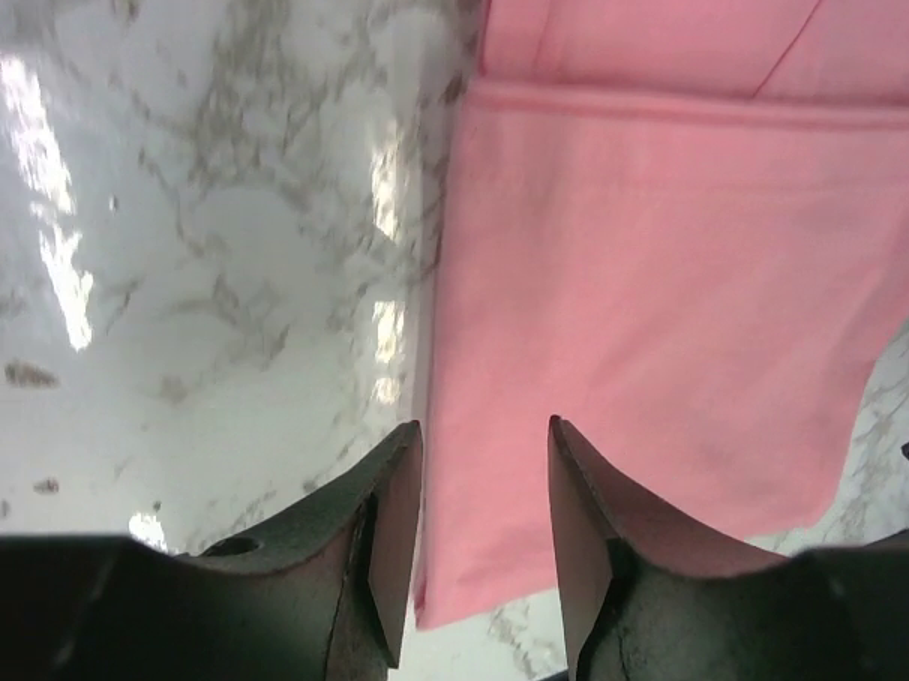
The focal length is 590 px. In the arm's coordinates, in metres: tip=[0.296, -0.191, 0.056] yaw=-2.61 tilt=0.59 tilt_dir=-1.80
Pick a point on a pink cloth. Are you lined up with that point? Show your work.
Pink cloth: at (684, 276)
Spot straight below the gripper: (426, 367)
Gap right in the image ≈ 0.089 m
Gap up in the image ≈ 0.021 m
Image right, in the arm's axes = (cos(yaw), sin(yaw)) = (cos(-2.61), sin(-2.61)) = (-0.862, -0.507)
Image up, in the arm's axes = (-sin(yaw), cos(yaw)) = (0.507, -0.862)
Move = gap right × image right + gap up × image up = 0.089 × (-0.862, -0.507) + 0.021 × (0.507, -0.862) = (-0.066, -0.063) m
New position = tip + move = (0.296, -0.191) + (-0.066, -0.063) = (0.230, -0.254) m
Distance to move = √((-0.066)² + (-0.063)²) = 0.091 m
Lined up (within 0.02 m)? 0.091 ≥ 0.02, so no
